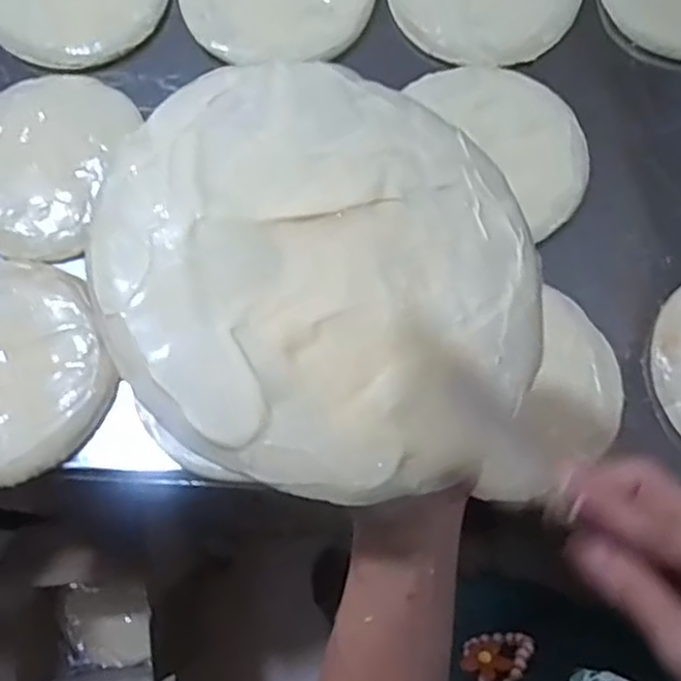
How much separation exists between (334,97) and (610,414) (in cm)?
40.6

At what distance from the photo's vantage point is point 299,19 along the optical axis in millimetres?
715

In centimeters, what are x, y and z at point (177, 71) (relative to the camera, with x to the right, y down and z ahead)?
(-17.2, -28.4, 71.8)

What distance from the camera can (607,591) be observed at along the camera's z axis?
0.292m

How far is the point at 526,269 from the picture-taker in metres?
0.305

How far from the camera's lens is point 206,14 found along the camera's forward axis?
70.9 cm

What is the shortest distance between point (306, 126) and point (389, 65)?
0.492 metres

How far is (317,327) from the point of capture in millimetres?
255

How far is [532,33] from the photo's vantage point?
2.279 ft

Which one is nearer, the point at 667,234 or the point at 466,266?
the point at 466,266

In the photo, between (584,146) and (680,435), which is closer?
(680,435)

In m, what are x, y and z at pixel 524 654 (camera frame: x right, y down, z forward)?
(0.145, 0.247, 0.536)

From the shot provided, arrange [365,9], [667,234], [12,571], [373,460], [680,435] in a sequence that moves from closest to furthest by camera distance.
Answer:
[373,460] → [680,435] → [667,234] → [365,9] → [12,571]

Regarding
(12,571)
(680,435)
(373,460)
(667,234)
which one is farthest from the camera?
(12,571)

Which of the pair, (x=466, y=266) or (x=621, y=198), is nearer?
(x=466, y=266)

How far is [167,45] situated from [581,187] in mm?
455

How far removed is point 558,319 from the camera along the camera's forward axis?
23.71 inches

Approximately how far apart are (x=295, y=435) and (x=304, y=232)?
81mm

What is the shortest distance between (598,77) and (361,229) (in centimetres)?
53.3

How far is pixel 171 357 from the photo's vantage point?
24.0cm

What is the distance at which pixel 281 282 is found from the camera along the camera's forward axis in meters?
0.258

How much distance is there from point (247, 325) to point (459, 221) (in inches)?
4.40

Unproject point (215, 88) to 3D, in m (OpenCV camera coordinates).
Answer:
(-0.054, -0.109, 0.294)
